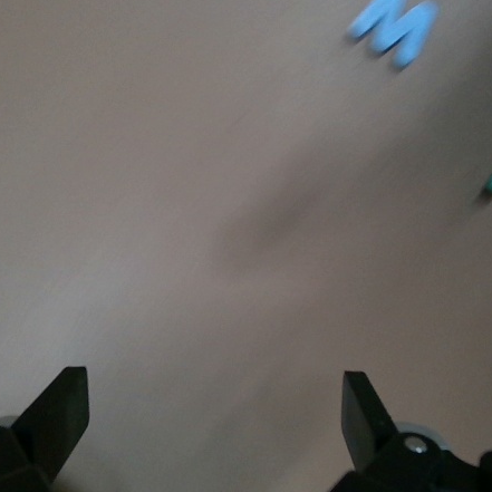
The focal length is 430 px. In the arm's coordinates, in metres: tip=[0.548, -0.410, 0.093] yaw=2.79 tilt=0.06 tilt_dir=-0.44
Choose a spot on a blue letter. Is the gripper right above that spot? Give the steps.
Blue letter: at (410, 29)
Spot straight below the gripper: (236, 317)
Offset right in the image ≈ 0.099 m
Offset up in the image ≈ 0.163 m
Image right, in the arm's axes = (cos(yaw), sin(yaw)) = (cos(2.79), sin(2.79)) = (-0.939, 0.344)
Image up, in the arm's axes = (-sin(yaw), cos(yaw)) = (-0.344, -0.939)
Move = offset right * image right + offset up * image up = 0.099 * (-0.939, 0.344) + 0.163 * (-0.344, -0.939) = (-0.149, -0.119) m
New position = tip + move = (0.548, -0.410) + (-0.149, -0.119) = (0.399, -0.529) m
Length of the move = sqrt((-0.149)^2 + (-0.119)^2) = 0.191 m
Lined up (within 0.02 m)? 0.191 >= 0.02, so no
